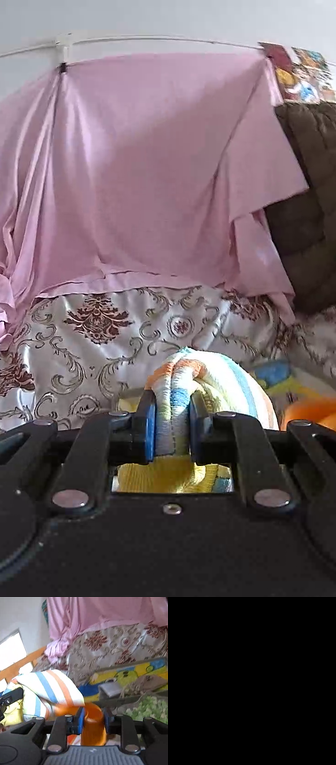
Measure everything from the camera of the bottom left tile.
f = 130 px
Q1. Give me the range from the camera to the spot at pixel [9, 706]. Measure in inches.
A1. It's about 7.3 inches away.

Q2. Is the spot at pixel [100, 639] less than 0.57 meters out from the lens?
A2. no

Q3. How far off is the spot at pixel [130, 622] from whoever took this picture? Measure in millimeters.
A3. About 767 millimeters.

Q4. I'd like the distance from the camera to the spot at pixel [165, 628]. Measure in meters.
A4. That's 0.617 meters.

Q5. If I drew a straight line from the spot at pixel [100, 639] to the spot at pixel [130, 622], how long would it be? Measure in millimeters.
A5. Roughly 235 millimeters.

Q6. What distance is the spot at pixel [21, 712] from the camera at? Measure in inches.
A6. Somewhere near 7.6 inches.

